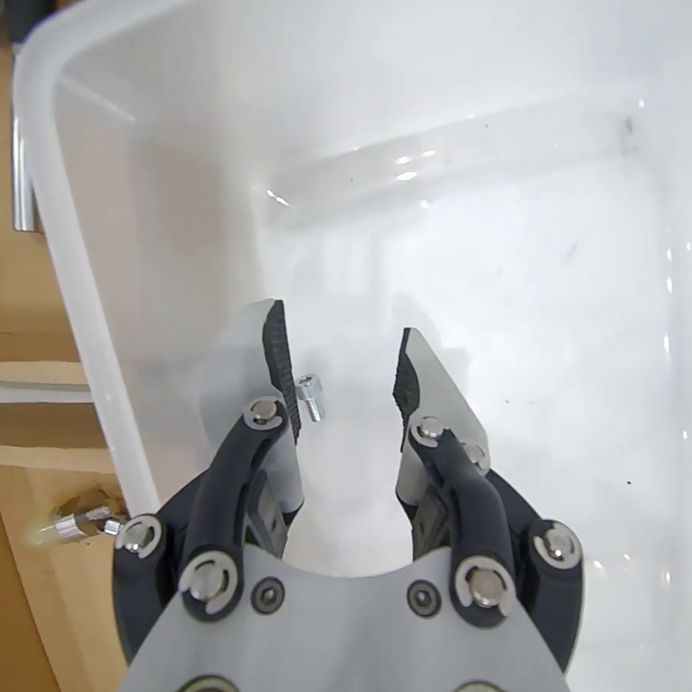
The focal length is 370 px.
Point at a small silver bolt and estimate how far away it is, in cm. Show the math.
Location: (312, 396)
Opposite edges: (307, 374), (311, 420)
Apparent size = √((311 - 307)² + (420 - 374)²) = 46 px
Physical size ≈ 2.3 cm
Depth = focal length · physical size / apparent size = 370 · 2.3 / 46 = 18.5 cm
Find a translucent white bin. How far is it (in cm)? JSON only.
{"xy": [45, 155], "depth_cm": 9.2}
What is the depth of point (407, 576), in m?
0.062
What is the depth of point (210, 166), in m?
0.169
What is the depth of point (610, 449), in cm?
15.9
